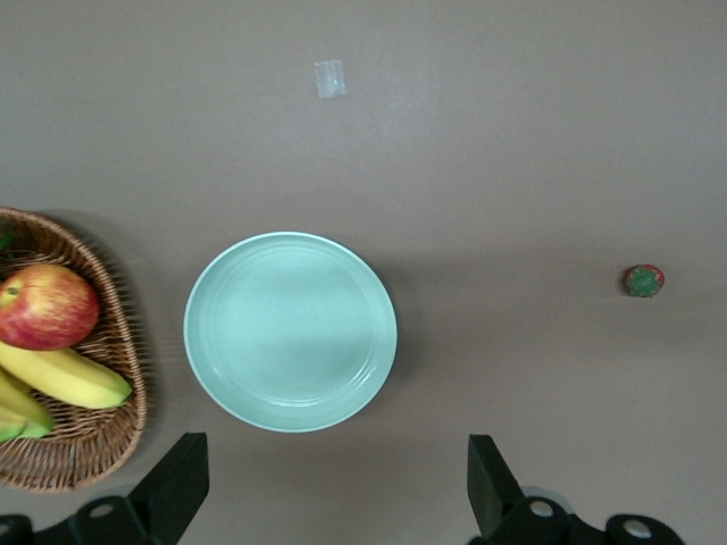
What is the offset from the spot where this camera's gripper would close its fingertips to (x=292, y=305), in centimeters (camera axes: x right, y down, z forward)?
(-6.2, -3.5, 26.3)

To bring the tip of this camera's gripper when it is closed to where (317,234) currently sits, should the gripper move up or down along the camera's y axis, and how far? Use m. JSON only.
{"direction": "up", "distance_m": 0.103}

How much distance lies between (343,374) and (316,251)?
126mm

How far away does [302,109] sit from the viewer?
394mm

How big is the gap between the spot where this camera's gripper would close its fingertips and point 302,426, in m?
0.290

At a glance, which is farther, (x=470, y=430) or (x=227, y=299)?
(x=470, y=430)

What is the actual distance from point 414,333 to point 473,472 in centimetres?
29.9

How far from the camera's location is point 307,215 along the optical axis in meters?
0.414

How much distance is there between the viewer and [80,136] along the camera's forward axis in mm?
396

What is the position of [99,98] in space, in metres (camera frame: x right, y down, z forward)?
(-0.239, -0.160, 0.390)

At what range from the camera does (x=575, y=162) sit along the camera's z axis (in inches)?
16.00

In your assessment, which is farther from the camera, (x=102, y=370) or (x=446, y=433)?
(x=446, y=433)

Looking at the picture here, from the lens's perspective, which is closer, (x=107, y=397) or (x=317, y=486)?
(x=107, y=397)

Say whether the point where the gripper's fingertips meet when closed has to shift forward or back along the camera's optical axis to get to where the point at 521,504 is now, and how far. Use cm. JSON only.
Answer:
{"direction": "back", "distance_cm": 5.6}

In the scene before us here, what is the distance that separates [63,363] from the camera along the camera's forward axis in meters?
0.393

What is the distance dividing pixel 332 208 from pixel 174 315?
0.188 metres

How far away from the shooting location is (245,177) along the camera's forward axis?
0.406 metres

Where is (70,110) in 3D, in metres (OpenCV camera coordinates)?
(-0.266, -0.150, 0.392)

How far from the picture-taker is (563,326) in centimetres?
43.9

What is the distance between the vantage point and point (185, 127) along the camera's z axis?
39.6 cm

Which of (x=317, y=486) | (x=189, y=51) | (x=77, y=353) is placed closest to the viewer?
(x=189, y=51)

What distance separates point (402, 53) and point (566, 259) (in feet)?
0.803

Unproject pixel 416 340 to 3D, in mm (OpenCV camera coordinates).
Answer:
(49, 62, 440)

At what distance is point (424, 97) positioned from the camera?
39.3cm

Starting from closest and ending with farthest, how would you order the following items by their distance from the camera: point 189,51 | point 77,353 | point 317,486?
point 189,51 < point 77,353 < point 317,486

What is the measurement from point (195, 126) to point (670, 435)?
57.0 centimetres

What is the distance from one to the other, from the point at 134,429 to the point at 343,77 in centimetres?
38.6
